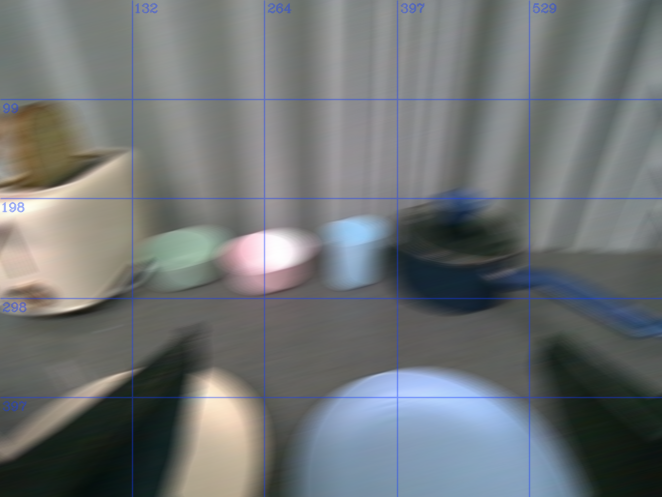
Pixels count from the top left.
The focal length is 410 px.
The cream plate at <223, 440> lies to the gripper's left.
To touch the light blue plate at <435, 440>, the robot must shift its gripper 3.4 in right, 10.6 in down and 6.5 in forward.
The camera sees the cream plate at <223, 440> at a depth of 14.4 in.
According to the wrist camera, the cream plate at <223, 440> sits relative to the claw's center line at 10.1 in down.
